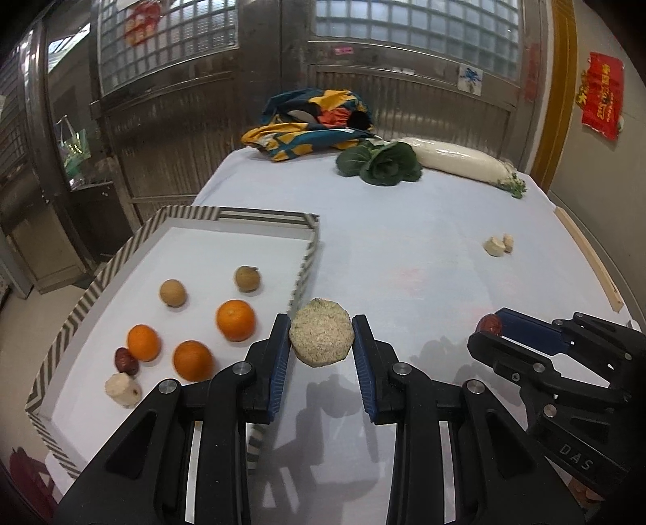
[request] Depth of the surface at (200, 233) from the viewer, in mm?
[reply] I'd say 303 mm.
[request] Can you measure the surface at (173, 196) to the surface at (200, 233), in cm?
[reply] The distance is about 73.6 cm.
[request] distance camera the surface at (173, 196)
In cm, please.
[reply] About 85.3 cm.
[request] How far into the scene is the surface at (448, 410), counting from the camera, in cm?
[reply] Somewhere near 6.3 cm.
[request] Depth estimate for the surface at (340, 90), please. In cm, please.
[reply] About 56.0 cm from the camera.
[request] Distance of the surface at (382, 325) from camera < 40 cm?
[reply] yes
